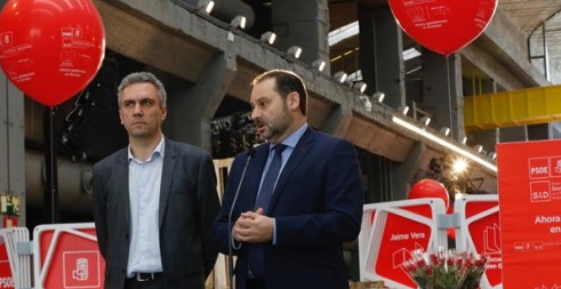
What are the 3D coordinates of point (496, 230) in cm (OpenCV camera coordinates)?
(164, 65, 990)

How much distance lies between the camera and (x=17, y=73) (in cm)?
910

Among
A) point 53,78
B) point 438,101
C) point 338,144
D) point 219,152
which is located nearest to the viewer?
point 338,144

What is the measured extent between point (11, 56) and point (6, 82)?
168 inches

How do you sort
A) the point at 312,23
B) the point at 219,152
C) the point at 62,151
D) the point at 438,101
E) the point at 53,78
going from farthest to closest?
the point at 438,101 > the point at 312,23 > the point at 219,152 > the point at 62,151 > the point at 53,78

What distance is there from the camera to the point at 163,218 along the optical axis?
4.96 meters

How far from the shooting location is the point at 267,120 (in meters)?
4.69

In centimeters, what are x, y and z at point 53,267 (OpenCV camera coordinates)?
(-173, 94, 995)

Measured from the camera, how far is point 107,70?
15.3m

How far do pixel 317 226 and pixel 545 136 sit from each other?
4270cm

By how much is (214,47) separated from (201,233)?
1307cm

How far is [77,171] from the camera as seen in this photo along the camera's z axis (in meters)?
18.0

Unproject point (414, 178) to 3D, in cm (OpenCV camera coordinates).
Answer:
(299, 77, 2926)

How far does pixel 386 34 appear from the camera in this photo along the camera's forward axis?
96.3ft

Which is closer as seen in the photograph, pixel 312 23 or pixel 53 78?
pixel 53 78

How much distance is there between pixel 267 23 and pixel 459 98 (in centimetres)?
659

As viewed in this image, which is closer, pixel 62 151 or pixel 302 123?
pixel 302 123

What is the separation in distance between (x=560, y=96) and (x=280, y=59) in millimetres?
17256

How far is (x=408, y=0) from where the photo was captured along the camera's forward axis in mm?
9672

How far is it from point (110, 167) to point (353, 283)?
5.52m

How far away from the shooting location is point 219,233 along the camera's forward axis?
477cm

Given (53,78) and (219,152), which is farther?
(219,152)

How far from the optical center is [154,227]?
16.3 feet
